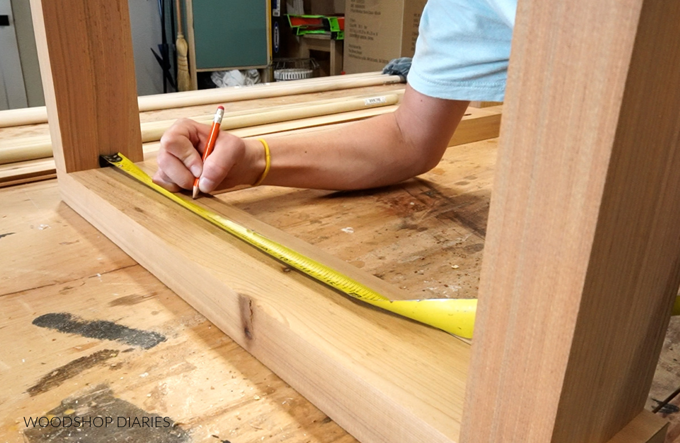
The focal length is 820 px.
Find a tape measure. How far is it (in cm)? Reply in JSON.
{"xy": [417, 311], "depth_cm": 70.5}
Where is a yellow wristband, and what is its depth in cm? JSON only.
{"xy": [266, 163], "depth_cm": 103.0}
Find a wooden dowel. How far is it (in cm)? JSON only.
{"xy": [258, 92], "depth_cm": 158.4}
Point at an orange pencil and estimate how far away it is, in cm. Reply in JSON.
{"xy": [210, 142], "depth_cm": 97.8}
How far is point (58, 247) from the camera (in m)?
0.91
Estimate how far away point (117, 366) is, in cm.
72.8
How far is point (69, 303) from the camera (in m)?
0.80
